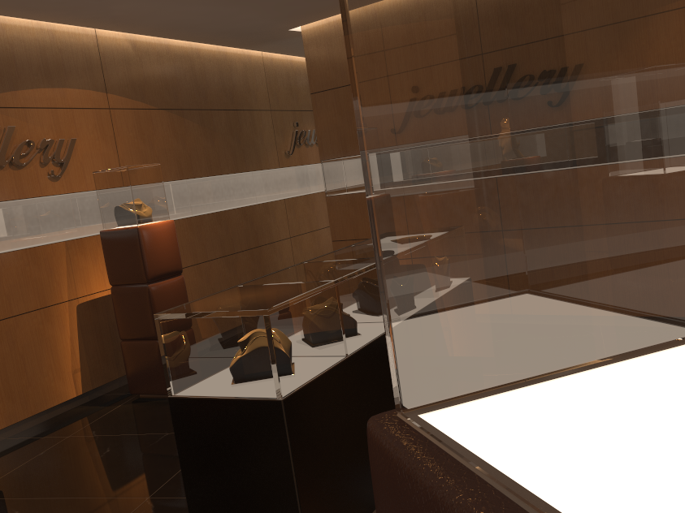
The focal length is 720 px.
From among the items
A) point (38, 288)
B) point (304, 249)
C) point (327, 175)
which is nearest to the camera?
point (38, 288)

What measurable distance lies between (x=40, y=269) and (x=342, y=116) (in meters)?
3.48

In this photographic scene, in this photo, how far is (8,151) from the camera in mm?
5906

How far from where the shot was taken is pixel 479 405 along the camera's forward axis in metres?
0.50

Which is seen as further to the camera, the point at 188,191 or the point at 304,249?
the point at 304,249

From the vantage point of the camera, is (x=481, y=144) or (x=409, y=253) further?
(x=409, y=253)

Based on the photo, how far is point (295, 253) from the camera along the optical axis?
9.60 m

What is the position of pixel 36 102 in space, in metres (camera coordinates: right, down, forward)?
(-2.59, -1.30, 6.17)

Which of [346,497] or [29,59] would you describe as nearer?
[346,497]

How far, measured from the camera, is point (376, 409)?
3633 millimetres

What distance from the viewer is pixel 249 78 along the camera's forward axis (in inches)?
352

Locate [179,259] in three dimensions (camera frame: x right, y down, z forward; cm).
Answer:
(-144, 3, 639)

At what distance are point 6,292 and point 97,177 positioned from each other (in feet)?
3.89

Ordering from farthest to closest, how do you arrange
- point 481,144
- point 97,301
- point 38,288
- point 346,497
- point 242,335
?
point 97,301 > point 38,288 > point 346,497 > point 242,335 > point 481,144

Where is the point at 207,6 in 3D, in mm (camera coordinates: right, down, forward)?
(-1191, -2215, 6416)

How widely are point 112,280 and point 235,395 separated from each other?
3.59 m

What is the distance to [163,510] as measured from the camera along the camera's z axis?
4.02 metres

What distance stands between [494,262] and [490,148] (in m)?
0.07

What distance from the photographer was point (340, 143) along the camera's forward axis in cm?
791

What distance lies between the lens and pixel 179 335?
3.10 m

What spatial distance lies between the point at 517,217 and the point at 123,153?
7024 millimetres

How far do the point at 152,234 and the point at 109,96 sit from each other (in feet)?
5.48

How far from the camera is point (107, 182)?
240 inches
